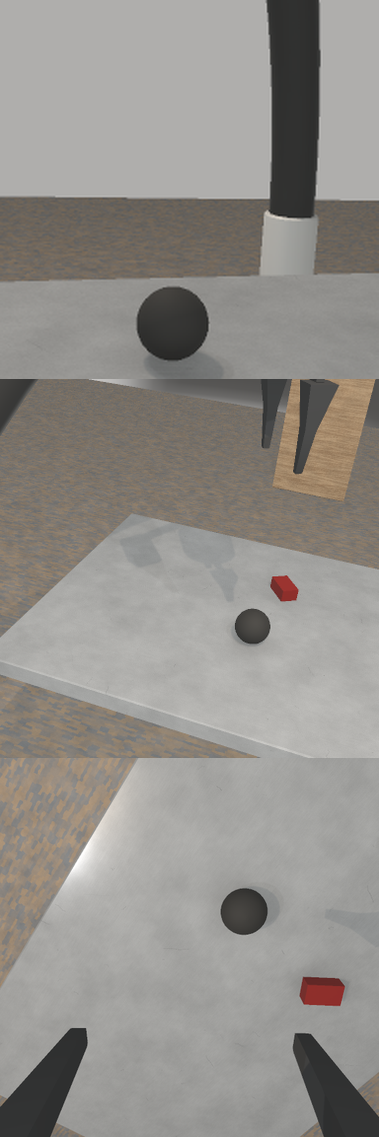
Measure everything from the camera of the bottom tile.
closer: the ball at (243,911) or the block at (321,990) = the ball
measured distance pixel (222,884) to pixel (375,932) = 21.5 cm
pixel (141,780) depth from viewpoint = 40.4 cm
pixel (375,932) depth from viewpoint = 47.2 cm
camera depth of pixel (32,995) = 51.8 cm
